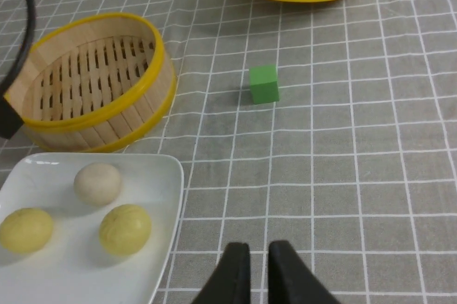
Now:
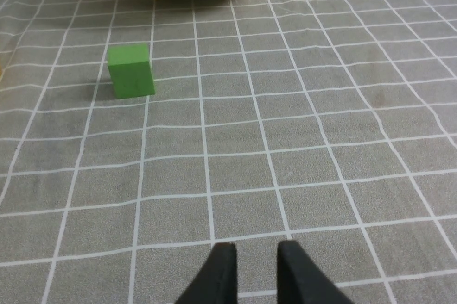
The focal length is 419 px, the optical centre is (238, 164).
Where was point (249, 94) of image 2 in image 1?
[348, 102]
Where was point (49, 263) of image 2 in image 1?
[220, 220]
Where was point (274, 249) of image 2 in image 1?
[350, 226]
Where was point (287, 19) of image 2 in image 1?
[390, 22]
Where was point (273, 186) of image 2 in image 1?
[355, 182]
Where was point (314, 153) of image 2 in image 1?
[389, 157]
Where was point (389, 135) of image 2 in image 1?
[450, 145]
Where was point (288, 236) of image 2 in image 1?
[360, 218]
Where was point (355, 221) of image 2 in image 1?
[407, 212]
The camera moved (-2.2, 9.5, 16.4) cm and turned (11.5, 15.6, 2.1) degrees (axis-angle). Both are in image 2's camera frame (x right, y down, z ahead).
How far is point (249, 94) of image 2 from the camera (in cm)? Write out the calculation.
Same point in image 1: (348, 102)
Lens distortion: small
Without the rotation = (348, 102) rotated by (-11.5, -15.6, -2.1) degrees = (230, 186)
Shift in y = 186 − 94 = 92 px
Pixels from centre = 186 − 164 = 22 px
Depth = (focal length × move down − pixels from centre × move ahead) ÷ shift = (419 × 9.5 − 22 × 16.4) ÷ 92 = (3980.5 − 360.8) ÷ 92 = 3619.7 ÷ 92 = 39.3 cm
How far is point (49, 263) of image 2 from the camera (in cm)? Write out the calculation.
Same point in image 1: (220, 220)
Lens distortion: small
Without the rotation = (220, 220) rotated by (-11.5, -15.6, -2.1) degrees = (101, 318)
Shift in y = 318 − 263 = 55 px
Pixels from centre = 318 − 164 = 154 px
Depth = (focal length × move down − pixels from centre × move ahead) ÷ shift = (419 × 9.5 − 154 × 16.4) ÷ 55 = (3980.5 − 2525.6) ÷ 55 = 1454.9 ÷ 55 = 26.5 cm
